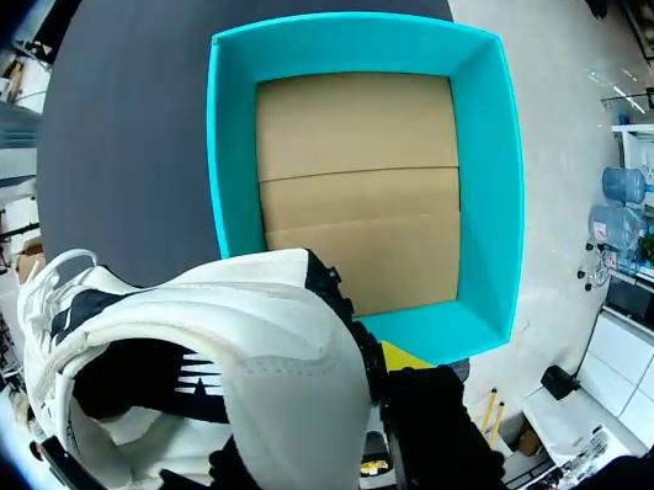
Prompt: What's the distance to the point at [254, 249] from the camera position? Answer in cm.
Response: The range from the camera to the point at [254, 249] is 29.6 centimetres.

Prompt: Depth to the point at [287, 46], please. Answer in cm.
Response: The depth of the point at [287, 46] is 21.7 centimetres.

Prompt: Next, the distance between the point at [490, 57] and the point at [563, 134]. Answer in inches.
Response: The vector from the point at [490, 57] to the point at [563, 134] has a length of 63.2 inches.

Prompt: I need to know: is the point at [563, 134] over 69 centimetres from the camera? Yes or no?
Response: yes

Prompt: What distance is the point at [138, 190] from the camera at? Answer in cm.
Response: From the lens, the point at [138, 190] is about 33.4 centimetres away.

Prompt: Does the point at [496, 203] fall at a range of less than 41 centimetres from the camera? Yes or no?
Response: yes

